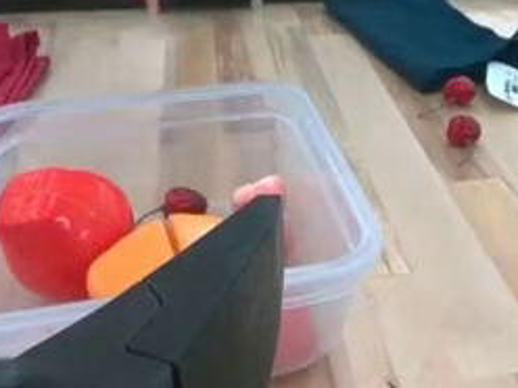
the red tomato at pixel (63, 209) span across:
5 centimetres.
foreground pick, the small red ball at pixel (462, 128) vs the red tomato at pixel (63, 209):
The red tomato.
